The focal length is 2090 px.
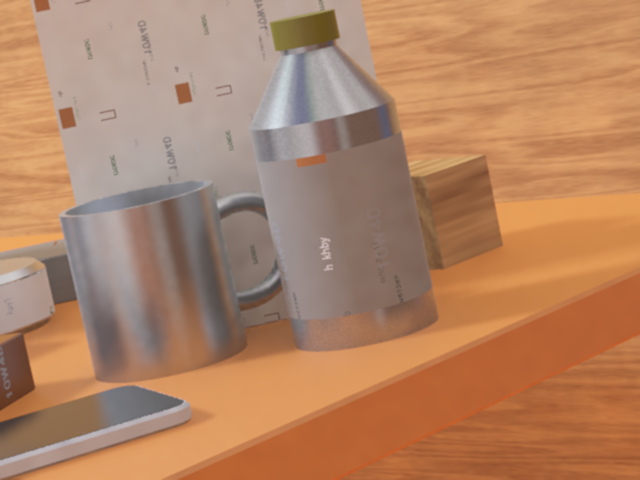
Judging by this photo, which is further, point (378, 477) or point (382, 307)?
point (378, 477)

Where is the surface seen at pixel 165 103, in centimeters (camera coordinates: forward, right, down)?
(101.0, -7.5, -6.6)

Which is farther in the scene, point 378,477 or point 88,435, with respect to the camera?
point 378,477

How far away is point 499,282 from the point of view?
101.3cm

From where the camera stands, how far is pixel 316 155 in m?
0.92

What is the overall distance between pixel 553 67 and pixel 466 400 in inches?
23.78

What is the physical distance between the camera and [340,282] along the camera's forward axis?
36.38 inches

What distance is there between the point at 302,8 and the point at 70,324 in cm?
24.7

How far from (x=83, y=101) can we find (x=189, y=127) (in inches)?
2.07

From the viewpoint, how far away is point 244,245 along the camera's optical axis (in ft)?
3.36

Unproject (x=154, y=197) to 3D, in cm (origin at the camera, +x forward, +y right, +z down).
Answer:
(100.9, -8.0, -2.1)

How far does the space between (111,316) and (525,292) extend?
0.631ft

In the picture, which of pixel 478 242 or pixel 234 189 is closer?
pixel 234 189

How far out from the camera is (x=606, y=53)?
4.647ft

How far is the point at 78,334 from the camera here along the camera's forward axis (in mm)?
1113

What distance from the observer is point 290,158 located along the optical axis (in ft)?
3.02

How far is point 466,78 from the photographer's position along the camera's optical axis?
4.942ft
